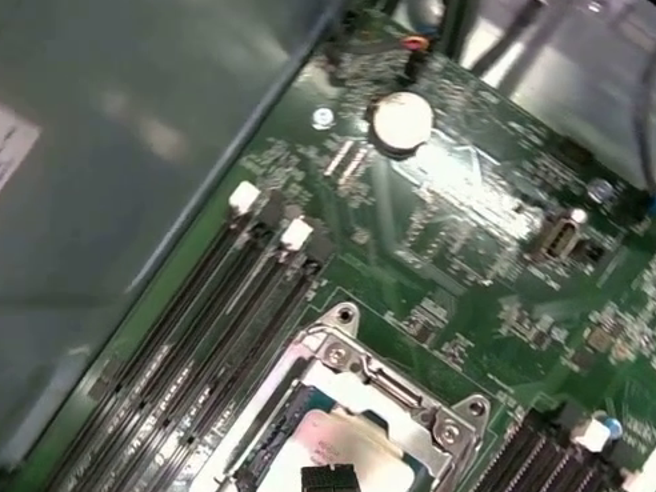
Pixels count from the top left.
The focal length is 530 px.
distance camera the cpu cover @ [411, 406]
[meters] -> Approximately 0.179 m.
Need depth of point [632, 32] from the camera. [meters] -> Approximately 0.211 m.
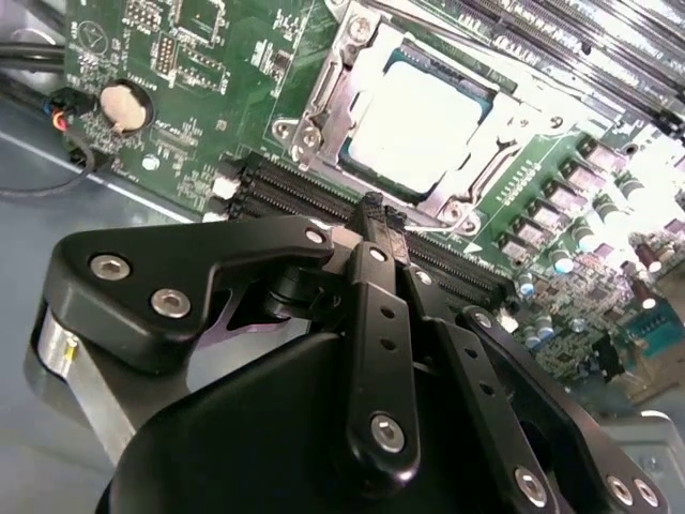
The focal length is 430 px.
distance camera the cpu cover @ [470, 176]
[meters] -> Approximately 0.175 m.
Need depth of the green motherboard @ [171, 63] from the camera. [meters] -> Approximately 0.173 m.
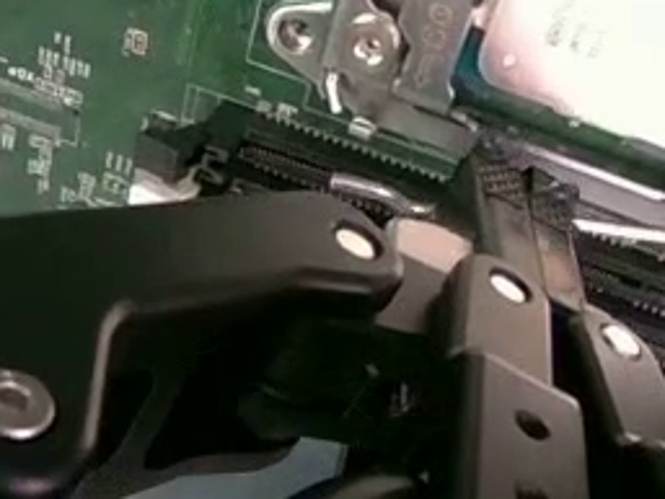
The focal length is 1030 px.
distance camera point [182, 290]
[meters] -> Approximately 0.093 m.
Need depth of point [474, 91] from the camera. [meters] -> Approximately 0.156 m.
